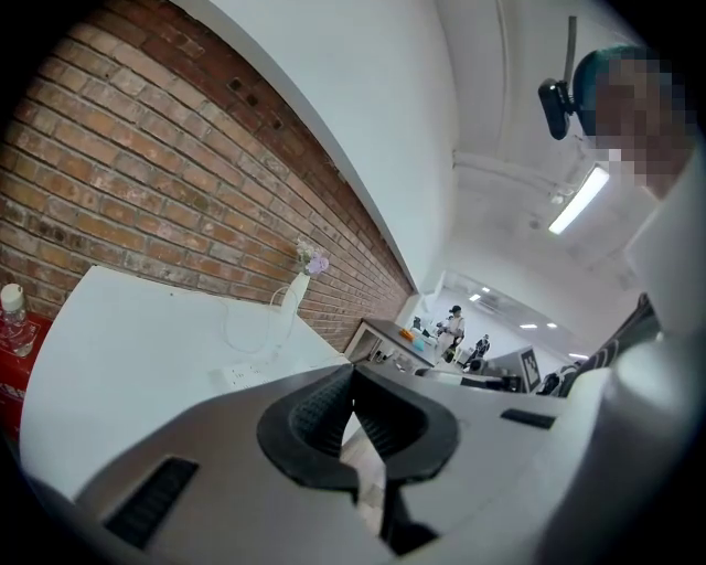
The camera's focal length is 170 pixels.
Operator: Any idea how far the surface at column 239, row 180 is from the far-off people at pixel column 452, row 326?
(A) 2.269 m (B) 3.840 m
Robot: B
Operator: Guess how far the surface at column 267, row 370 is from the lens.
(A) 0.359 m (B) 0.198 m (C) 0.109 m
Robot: A
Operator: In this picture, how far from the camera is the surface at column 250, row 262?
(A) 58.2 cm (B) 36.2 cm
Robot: A
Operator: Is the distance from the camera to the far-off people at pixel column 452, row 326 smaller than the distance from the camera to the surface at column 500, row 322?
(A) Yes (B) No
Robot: A
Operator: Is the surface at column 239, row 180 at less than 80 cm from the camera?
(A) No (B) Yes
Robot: B
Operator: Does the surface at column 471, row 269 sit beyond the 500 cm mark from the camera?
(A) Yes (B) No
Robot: B
